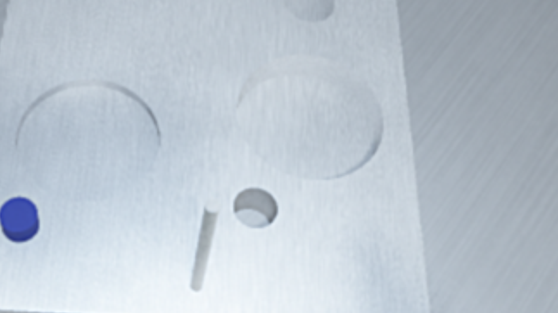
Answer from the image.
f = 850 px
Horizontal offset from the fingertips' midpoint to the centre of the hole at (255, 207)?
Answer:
10.3 centimetres
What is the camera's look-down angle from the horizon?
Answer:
59 degrees
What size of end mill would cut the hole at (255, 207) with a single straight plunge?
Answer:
1.5 centimetres
